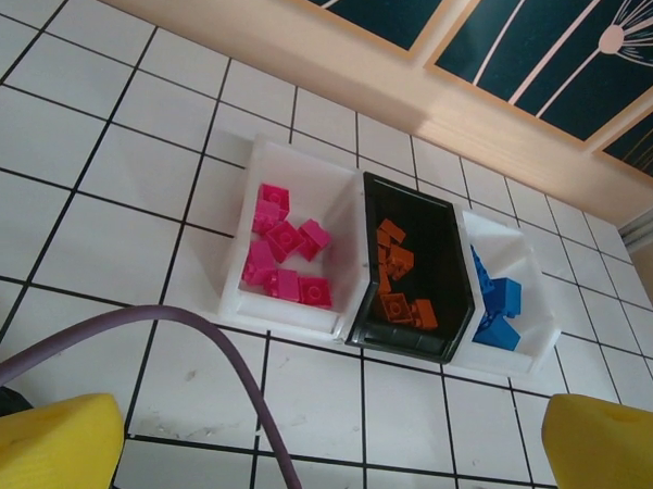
Q1. To centre the black tray at (438, 228), which direction would be counterproductive to pan, right or left?
A: right
B: left
A1. B

Q2. If you swept your gaze across the photo from one side edge to the other, which edge, left or right, should you start from to reach the black tray at (438, 228) as early as possible?
A: left
B: right
A2. B

